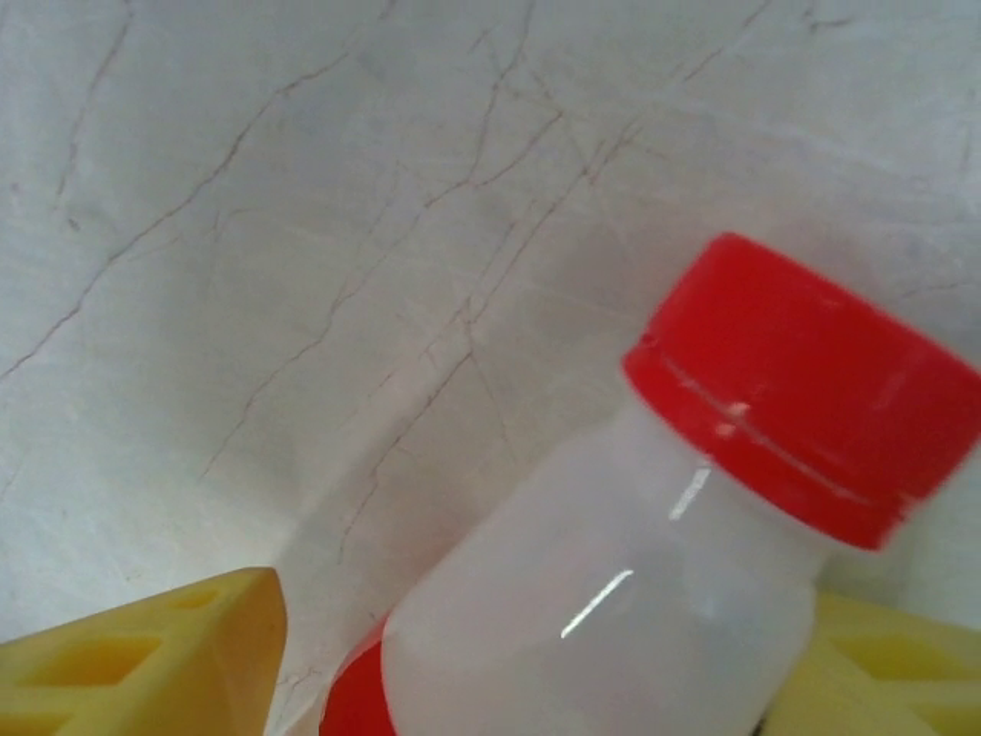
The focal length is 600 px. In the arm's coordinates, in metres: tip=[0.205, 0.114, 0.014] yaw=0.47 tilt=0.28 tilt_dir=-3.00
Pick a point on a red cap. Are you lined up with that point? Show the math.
Red cap: at (819, 399)
Spot straight below the gripper: (492, 597)
Offset right in the picture ≈ 0.036 m
Offset up in the picture ≈ 0.042 m
Picture right, in the arm's axes = (cos(yaw), sin(yaw)) = (cos(0.47), sin(0.47)) = (0.892, 0.453)
Picture up, in the arm's axes = (-sin(yaw), cos(yaw)) = (-0.453, 0.892)
Move = offset right × picture right + offset up × picture up = 0.036 × (0.892, 0.453) + 0.042 × (-0.453, 0.892) = (0.013, 0.054) m
Goal = tip + move = (0.205, 0.114) + (0.013, 0.054) = (0.218, 0.168) m
Distance to move = √(0.013² + 0.054²) = 0.056 m
Lined up (within 0.02 m)? 0.056 ≥ 0.02, so no
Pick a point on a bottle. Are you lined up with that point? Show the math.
Bottle: at (632, 597)
Spot straight below the gripper: (492, 597)
Offset right in the picture ≈ 0.020 m
Offset up in the picture ≈ 0.018 m
Picture right, in the arm's axes = (cos(yaw), sin(yaw)) = (cos(0.47), sin(0.47)) = (0.892, 0.453)
Picture up, in the arm's axes = (-sin(yaw), cos(yaw)) = (-0.453, 0.892)
Move = offset right × picture right + offset up × picture up = 0.020 × (0.892, 0.453) + 0.018 × (-0.453, 0.892) = (0.010, 0.025) m
Goal = tip + move = (0.205, 0.114) + (0.010, 0.025) = (0.215, 0.139) m
Distance to move = √(0.010² + 0.025²) = 0.027 m
Lined up (within 0.02 m)? 0.027 ≥ 0.02, so no
